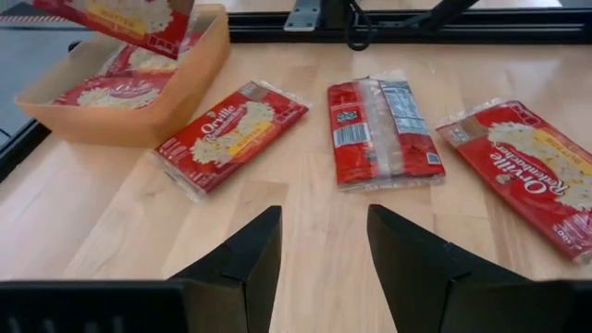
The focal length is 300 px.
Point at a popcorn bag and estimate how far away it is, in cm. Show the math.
Position in the image: (387, 158)
Opposite edges: (332, 139), (426, 128)
Apparent size = sqrt((426 - 332)**2 + (139 - 128)**2) = 95 px
Physical size ~ 10.2 cm
Distance from the camera = focal length * physical size / apparent size = 300 * 10.2 / 95 = 32.2 cm
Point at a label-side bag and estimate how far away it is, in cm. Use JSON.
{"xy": [531, 163], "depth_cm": 28.1}
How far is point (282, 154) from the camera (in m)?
0.340
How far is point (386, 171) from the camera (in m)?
0.293
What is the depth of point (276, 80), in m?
0.432
